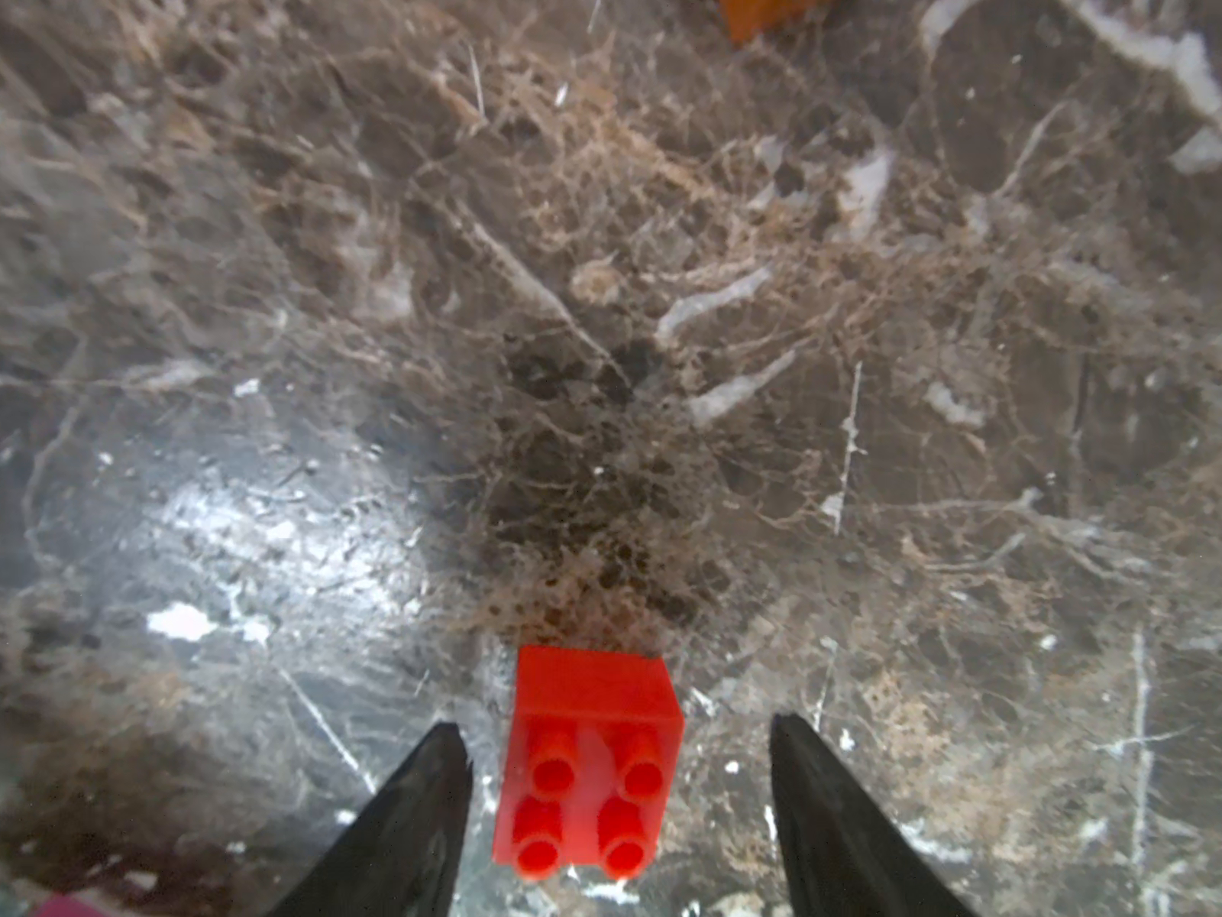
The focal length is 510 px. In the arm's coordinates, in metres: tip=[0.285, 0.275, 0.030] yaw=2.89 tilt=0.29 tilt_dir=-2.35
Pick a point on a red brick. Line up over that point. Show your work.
Red brick: pixel (589, 754)
Where the gripper would land: (622, 750)
Error right in the image ~ -0.007 m
Error up in the image ~ 0.001 m
Image right, in the arm's axes = (cos(yaw), sin(yaw)) = (cos(2.89), sin(2.89)) = (-0.969, 0.249)
Image up, in the arm's axes = (-sin(yaw), cos(yaw)) = (-0.249, -0.969)
Move = error right * image right + error up * image up = -0.007 * (-0.969, 0.249) + 0.001 * (-0.249, -0.969) = (0.007, -0.003) m
Target = tip + move = (0.285, 0.275) + (0.007, -0.003) = (0.292, 0.272) m
Distance to move = sqrt(0.007**2 + (-0.003)**2) = 0.008 m
Already lined up (within 0.02 m)? 0.008 < 0.02, so yes
